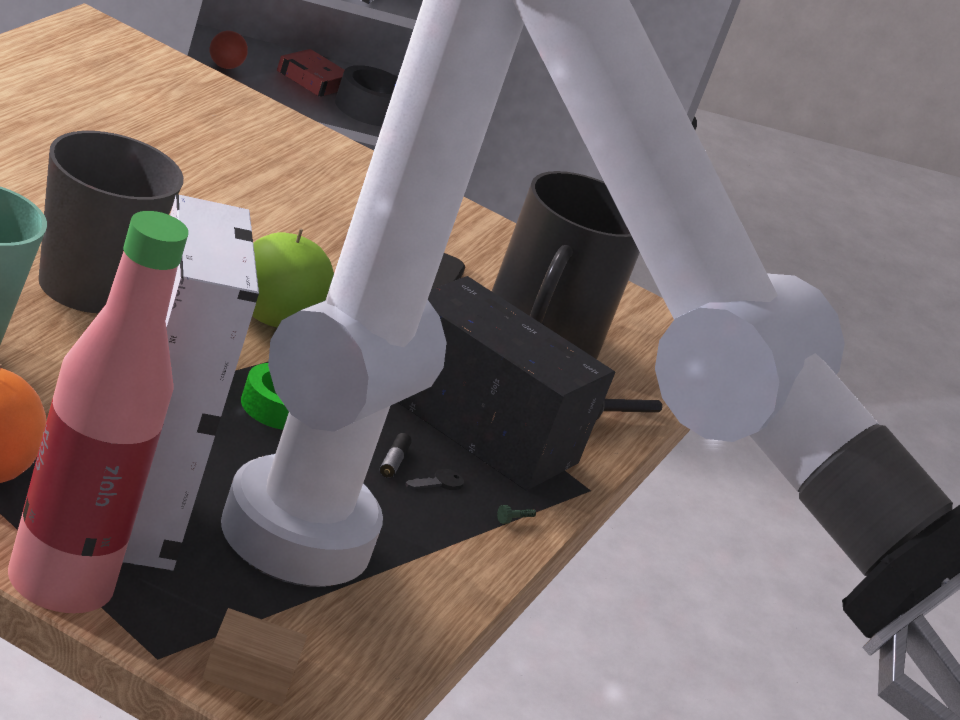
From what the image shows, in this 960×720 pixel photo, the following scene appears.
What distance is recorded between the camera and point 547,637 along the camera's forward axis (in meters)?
2.802

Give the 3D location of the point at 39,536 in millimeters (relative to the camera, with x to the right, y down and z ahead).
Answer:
(-238, 95, 1231)

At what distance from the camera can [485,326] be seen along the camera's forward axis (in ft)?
4.973

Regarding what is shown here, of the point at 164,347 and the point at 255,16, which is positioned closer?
the point at 164,347

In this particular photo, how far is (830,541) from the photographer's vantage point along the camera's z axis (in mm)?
3214

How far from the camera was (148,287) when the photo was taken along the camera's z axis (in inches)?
45.91

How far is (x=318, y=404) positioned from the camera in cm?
128.5

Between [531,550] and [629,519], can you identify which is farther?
[629,519]

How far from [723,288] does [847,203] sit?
126.08 inches

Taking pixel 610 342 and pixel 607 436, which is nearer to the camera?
pixel 607 436

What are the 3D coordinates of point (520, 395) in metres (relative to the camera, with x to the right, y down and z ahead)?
(0.026, 0.023, 1.489)

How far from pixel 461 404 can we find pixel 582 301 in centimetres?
16.3

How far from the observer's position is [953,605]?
317.1cm

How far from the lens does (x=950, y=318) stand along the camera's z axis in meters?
3.996

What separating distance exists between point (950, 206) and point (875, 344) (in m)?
0.742

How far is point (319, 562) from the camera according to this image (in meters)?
1.328

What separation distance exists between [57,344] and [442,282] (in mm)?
335
